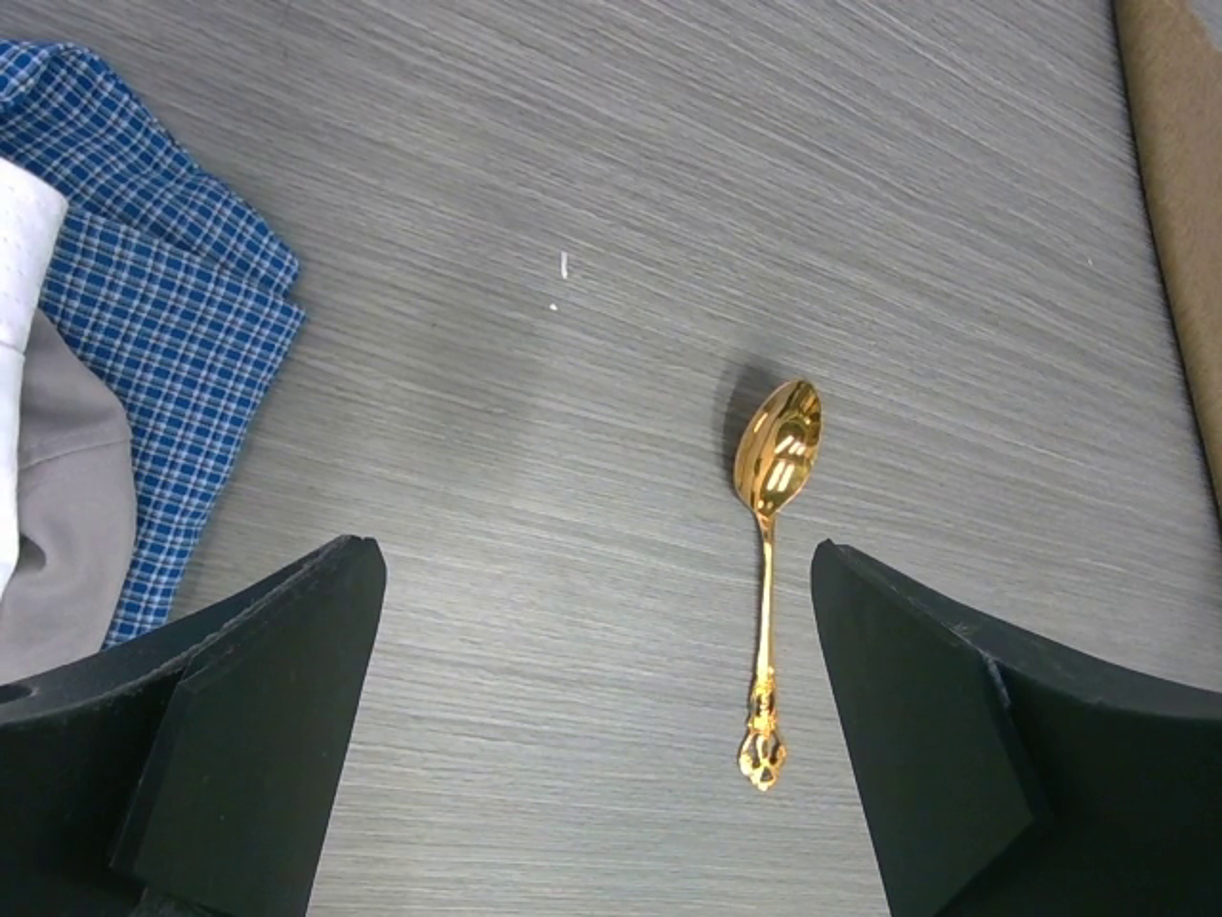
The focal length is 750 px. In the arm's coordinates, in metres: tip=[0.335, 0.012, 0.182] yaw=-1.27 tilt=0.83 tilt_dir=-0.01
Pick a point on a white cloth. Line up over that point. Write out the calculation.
White cloth: at (31, 205)
Going straight down, the gripper lands at: (468, 469)
Gap right in the picture ≈ -0.129 m
Gap up in the picture ≈ 0.084 m
Picture right, in the arm's axes = (cos(yaw), sin(yaw)) = (cos(-1.27), sin(-1.27)) = (0.296, -0.955)
Picture up, in the arm's axes = (-sin(yaw), cos(yaw)) = (0.955, 0.296)
Move = gap right × picture right + gap up × picture up = -0.129 × (0.296, -0.955) + 0.084 × (0.955, 0.296) = (0.042, 0.148) m
Target = tip + move = (0.335, 0.012) + (0.042, 0.148) = (0.377, 0.160) m
Distance to move = √(0.042² + 0.148²) = 0.154 m
Lined up already (within 0.02 m)? 0.154 ≥ 0.02, so no
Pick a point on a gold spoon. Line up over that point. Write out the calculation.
Gold spoon: at (778, 447)
Going straight down, the gripper lands at: (468, 469)
Gap right in the picture ≈ 0.128 m
Gap up in the picture ≈ 0.008 m
Picture right, in the arm's axes = (cos(yaw), sin(yaw)) = (cos(-1.27), sin(-1.27)) = (0.296, -0.955)
Picture up, in the arm's axes = (-sin(yaw), cos(yaw)) = (0.955, 0.296)
Move = gap right × picture right + gap up × picture up = 0.128 × (0.296, -0.955) + 0.008 × (0.955, 0.296) = (0.046, -0.120) m
Target = tip + move = (0.335, 0.012) + (0.046, -0.120) = (0.381, -0.108) m
Distance to move = √(0.046² + (-0.120)²) = 0.129 m
Lined up already (within 0.02 m)? 0.129 ≥ 0.02, so no
